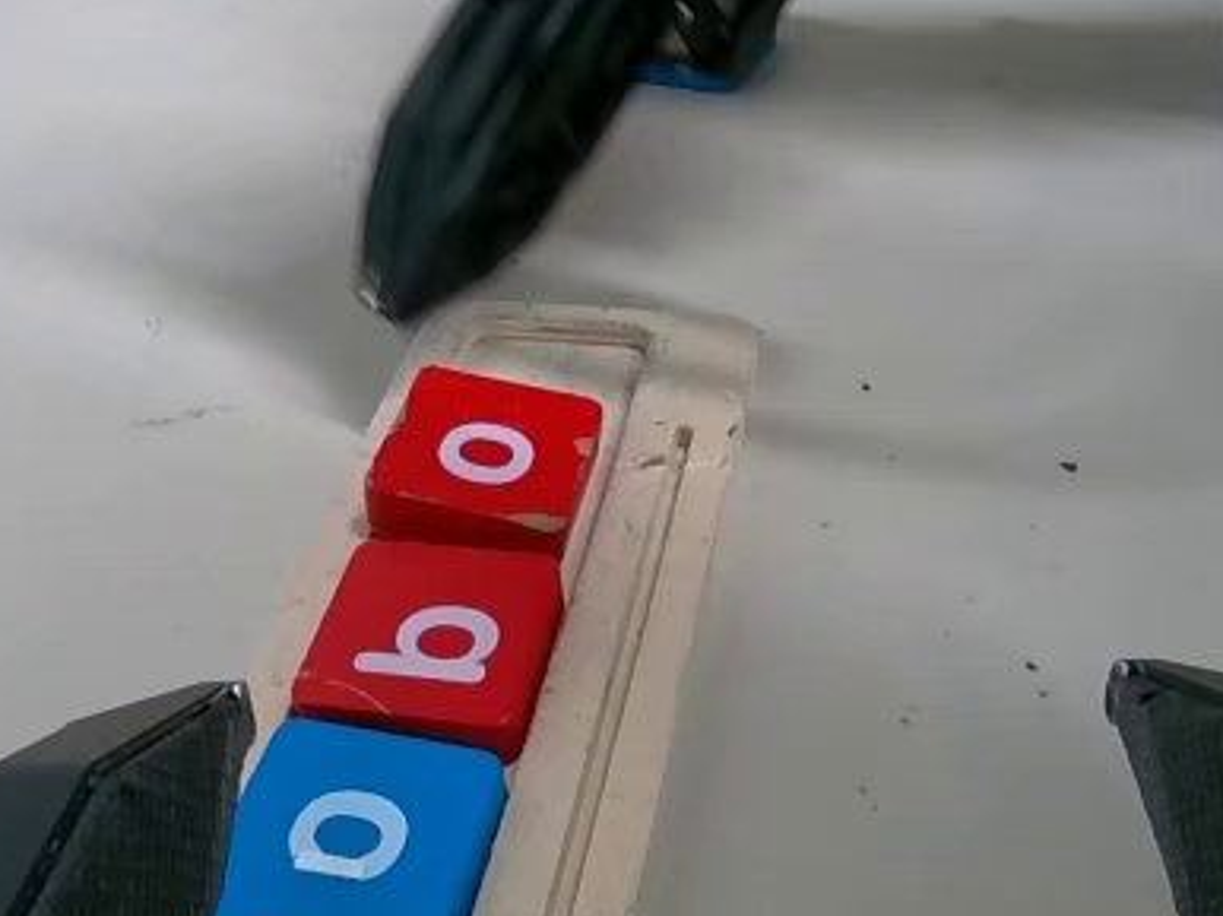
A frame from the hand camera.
Grasp planning: width of the red letter block @ (486, 458)? A rough figure will do. Answer: Roughly 0.03 meters
What's the camera's distance to the red letter block @ (486, 458)? A rough figure will do. Answer: Roughly 0.18 meters
